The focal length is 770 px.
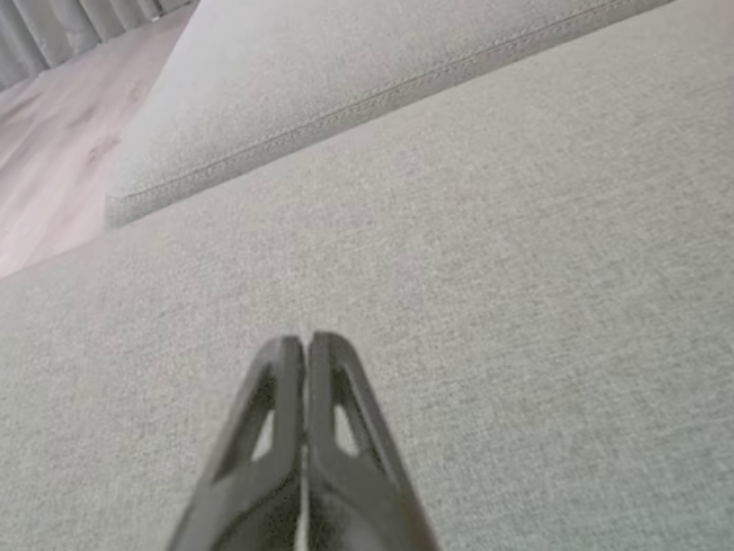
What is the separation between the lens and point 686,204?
0.860 feet

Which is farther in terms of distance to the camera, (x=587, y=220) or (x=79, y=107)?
(x=79, y=107)

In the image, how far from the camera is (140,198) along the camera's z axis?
0.645m

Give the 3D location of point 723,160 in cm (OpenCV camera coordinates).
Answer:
(12.1, -3.9, 27.4)

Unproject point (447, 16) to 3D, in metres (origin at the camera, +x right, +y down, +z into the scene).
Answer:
(0.064, -0.208, 0.633)

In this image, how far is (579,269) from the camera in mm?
253

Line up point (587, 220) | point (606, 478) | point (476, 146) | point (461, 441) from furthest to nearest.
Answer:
1. point (476, 146)
2. point (587, 220)
3. point (461, 441)
4. point (606, 478)

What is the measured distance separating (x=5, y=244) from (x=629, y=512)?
182.6 cm

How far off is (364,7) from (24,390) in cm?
50.1

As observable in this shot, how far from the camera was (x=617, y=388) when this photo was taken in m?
0.210

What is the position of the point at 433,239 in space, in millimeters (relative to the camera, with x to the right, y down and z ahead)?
(25, -14, 296)

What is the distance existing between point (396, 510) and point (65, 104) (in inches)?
117.62

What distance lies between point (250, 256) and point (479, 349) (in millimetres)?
136

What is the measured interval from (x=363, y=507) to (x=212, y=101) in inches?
25.64

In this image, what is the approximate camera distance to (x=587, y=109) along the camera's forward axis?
13.60 inches

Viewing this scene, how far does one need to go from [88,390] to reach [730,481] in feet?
0.739

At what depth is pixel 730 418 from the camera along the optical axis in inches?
7.55

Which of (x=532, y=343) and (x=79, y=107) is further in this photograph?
(x=79, y=107)

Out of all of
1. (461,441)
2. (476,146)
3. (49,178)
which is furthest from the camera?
(49,178)

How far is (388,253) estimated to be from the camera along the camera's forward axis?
11.79 inches

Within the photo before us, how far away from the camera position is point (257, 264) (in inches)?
12.98

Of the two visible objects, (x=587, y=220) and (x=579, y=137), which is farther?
(x=579, y=137)

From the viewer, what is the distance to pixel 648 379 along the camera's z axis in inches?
8.21
